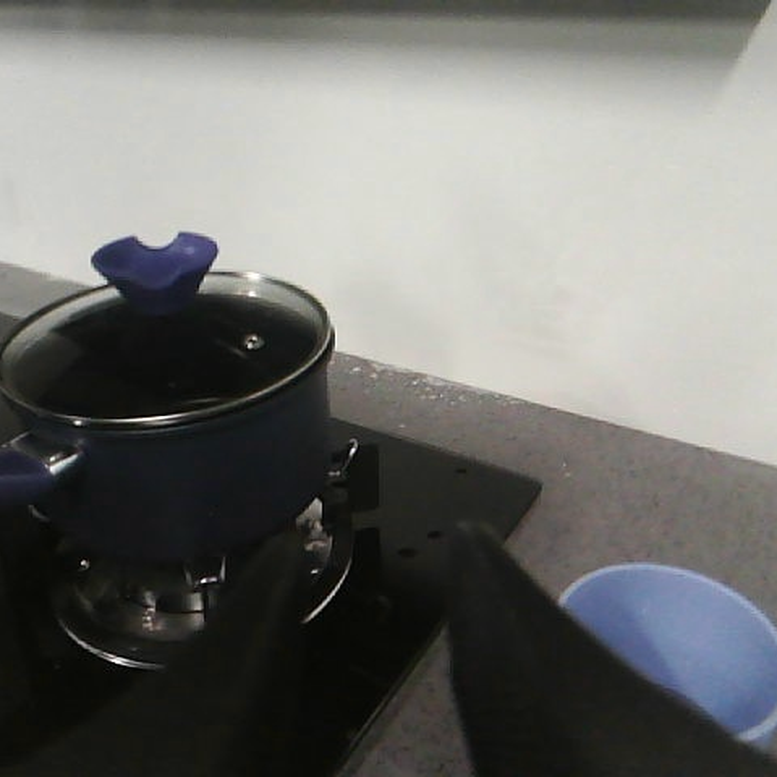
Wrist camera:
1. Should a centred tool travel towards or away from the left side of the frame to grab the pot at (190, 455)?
towards
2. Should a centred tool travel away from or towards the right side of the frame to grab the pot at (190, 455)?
away from
